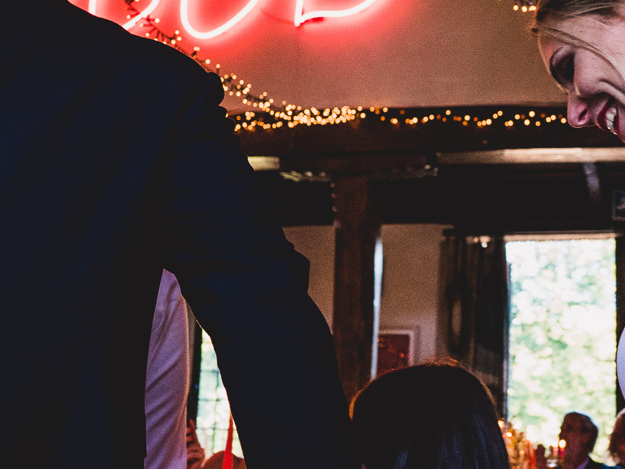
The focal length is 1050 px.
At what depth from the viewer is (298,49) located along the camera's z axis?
6986mm

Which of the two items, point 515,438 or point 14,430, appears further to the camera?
point 515,438

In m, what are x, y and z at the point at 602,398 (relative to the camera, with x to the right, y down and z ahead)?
(2.50, 1.41, 8.89)

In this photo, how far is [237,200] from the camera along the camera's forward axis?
46.8 inches

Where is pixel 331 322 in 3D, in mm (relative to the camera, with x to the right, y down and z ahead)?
(154, 682, 8155)

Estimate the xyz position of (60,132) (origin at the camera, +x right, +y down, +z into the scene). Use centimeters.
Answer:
(-27, -11, 115)

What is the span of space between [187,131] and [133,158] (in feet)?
0.24

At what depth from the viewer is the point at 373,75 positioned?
6832 millimetres

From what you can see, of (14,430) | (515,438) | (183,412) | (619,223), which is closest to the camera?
(14,430)

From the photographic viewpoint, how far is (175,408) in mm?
2173

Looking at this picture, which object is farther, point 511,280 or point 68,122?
point 511,280

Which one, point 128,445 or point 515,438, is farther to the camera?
point 515,438

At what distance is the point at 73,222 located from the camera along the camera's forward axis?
112cm

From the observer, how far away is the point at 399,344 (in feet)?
30.7

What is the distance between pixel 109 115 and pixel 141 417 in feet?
1.07

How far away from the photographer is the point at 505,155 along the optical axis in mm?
6611

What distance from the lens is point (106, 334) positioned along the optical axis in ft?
3.58

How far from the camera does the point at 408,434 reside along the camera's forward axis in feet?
6.20

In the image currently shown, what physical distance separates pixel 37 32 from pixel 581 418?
225 inches

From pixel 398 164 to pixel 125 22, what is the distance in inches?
82.1

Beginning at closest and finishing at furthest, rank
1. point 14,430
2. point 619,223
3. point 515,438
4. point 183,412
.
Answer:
point 14,430 → point 183,412 → point 515,438 → point 619,223

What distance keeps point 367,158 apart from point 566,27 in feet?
18.0

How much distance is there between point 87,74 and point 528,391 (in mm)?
8334
